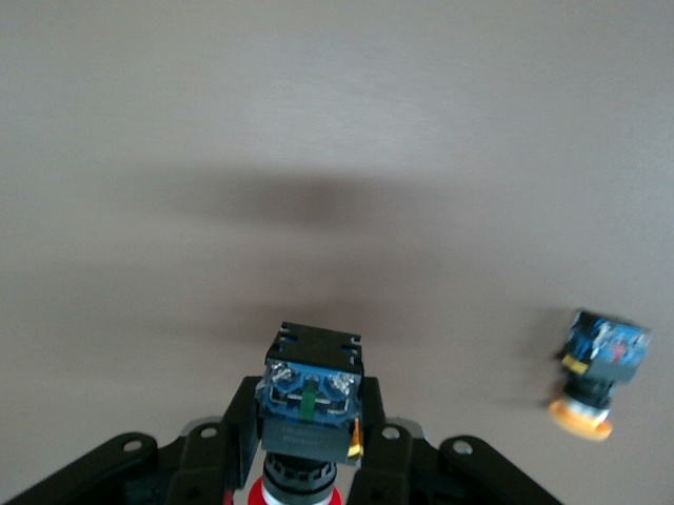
Input: i need the depth for the yellow-capped button at x=596, y=368
Roughly is fine. Tell me briefly.
Output: I'd estimate 10 inches.
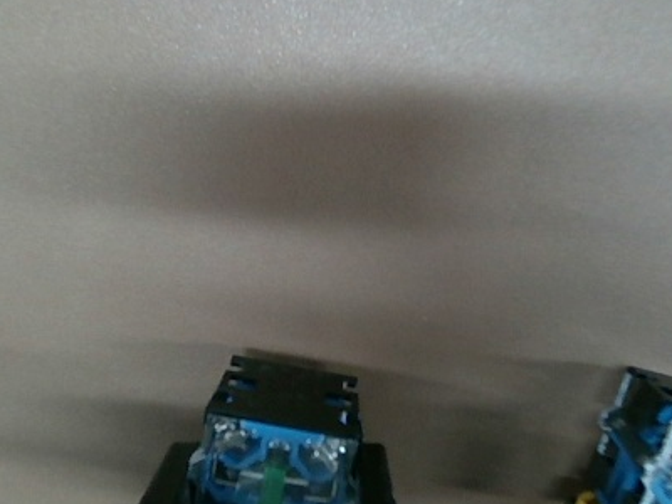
Input: i need the depth for the spot at x=669, y=177
Roughly is fine. Tell me briefly.
Output: I'd estimate 6 inches.
